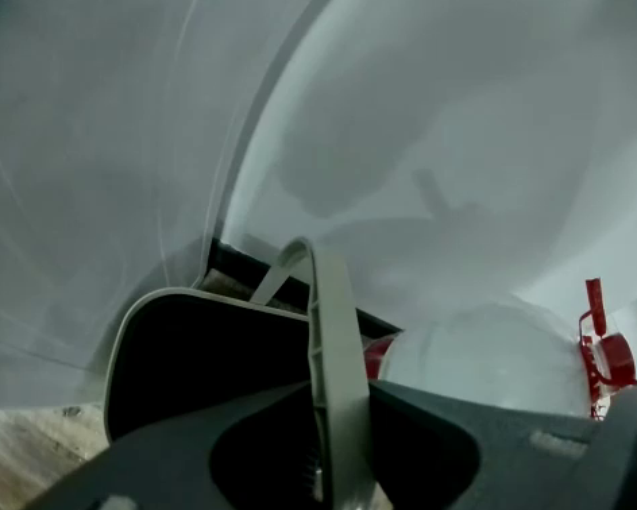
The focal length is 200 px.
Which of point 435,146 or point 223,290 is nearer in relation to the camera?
point 435,146

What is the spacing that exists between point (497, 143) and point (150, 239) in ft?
1.120

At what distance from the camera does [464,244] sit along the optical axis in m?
0.260

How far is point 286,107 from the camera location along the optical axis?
0.637ft

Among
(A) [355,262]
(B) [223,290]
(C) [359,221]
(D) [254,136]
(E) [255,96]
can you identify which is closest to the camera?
(E) [255,96]

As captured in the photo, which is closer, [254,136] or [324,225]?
[254,136]

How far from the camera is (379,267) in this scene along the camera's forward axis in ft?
1.105

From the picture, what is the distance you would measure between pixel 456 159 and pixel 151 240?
30.7cm

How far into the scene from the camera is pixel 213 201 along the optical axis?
0.846 feet

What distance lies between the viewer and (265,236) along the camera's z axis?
0.339 m

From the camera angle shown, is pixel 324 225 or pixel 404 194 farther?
pixel 324 225

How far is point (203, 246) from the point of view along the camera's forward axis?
30.2cm

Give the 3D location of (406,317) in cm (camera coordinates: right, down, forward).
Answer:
(20.3, 14.3, 42.6)

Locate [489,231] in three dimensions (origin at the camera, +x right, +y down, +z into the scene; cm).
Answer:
(23.7, -3.9, 23.2)

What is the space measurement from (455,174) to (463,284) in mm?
211

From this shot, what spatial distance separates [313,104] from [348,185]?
0.328ft

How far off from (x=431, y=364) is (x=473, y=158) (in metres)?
0.231

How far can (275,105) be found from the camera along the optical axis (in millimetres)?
195

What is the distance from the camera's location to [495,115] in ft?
0.463

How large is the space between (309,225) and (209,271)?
0.261m

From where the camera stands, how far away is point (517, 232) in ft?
0.711

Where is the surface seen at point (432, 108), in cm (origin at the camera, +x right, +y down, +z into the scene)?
(10.6, -14.6, 16.0)

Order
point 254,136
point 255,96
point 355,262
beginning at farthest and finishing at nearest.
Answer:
1. point 355,262
2. point 254,136
3. point 255,96
